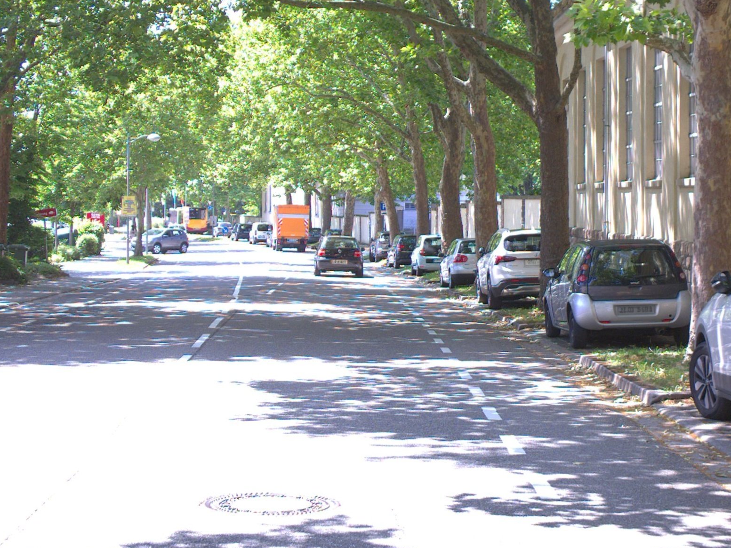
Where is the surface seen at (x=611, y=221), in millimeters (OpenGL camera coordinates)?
(6553, 1393, -42891)

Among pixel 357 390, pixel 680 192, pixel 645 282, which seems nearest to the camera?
pixel 357 390

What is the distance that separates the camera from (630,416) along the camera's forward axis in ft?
45.7

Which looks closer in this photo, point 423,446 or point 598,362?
point 423,446

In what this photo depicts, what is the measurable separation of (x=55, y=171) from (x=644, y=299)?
46.2m

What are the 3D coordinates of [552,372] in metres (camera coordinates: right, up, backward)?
(2.14, -1.12, -18.46)

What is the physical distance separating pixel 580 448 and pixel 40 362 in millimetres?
9446

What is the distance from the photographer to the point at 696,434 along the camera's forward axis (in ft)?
41.7

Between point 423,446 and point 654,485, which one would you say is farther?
point 423,446

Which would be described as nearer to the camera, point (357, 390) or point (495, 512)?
point (495, 512)

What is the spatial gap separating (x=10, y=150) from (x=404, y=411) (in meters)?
42.2

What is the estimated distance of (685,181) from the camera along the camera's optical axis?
1295 inches

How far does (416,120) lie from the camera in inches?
2848

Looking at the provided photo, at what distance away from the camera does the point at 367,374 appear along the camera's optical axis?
18.2m

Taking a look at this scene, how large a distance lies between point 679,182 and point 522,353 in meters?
13.1

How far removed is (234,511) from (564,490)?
2.10m

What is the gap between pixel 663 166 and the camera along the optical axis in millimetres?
35958

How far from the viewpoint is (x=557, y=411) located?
14.4 meters

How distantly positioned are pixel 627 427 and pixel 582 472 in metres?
2.51

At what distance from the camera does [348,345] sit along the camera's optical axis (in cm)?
2277

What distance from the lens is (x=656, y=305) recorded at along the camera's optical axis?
21395 mm

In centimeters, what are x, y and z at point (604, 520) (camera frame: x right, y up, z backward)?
(132, -136, -892)

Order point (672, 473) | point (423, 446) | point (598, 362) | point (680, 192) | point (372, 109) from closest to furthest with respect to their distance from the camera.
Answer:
1. point (672, 473)
2. point (423, 446)
3. point (598, 362)
4. point (680, 192)
5. point (372, 109)
